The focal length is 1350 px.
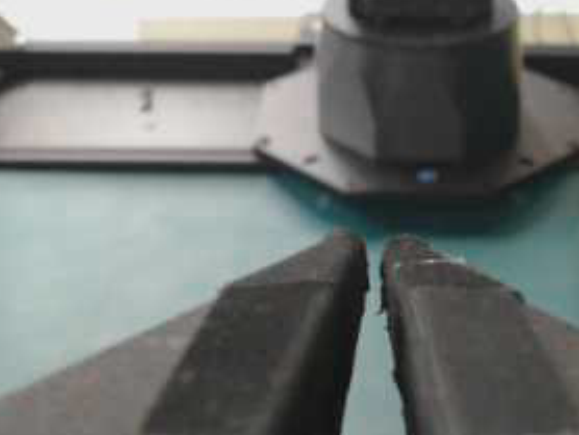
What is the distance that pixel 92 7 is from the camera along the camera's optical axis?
285.7 centimetres

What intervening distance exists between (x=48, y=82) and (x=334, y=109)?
0.247 meters

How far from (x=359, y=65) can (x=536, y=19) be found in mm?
376

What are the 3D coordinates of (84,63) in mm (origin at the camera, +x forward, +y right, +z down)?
(923, -136, -103)

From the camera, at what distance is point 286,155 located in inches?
30.41

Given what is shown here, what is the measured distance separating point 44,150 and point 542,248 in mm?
297

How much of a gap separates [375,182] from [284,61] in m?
0.199

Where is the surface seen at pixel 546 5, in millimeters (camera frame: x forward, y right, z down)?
(1057, 202, -168)

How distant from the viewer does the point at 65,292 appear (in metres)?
0.688

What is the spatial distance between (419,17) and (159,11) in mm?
455

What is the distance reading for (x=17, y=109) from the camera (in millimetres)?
878

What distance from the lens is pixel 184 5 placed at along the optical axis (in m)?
1.116

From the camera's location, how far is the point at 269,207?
2.492ft

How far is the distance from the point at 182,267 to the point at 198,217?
52 millimetres

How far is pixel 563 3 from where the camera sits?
1.060m

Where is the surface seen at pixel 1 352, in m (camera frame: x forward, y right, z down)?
(0.645, -0.133, 0.063)

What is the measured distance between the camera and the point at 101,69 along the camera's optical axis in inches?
36.37

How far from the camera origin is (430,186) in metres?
0.740
